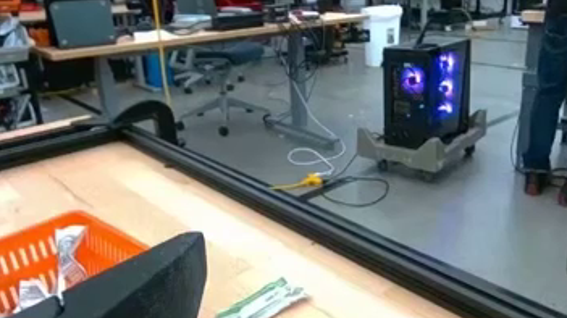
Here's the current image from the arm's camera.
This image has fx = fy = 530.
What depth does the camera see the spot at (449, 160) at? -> About 2288 millimeters
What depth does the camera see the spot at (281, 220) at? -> About 510 millimeters
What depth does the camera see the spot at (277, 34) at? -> About 2358 millimeters
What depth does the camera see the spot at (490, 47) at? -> About 4168 millimeters
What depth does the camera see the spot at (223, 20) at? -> About 2335 millimeters
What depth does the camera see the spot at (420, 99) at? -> About 2253 millimeters
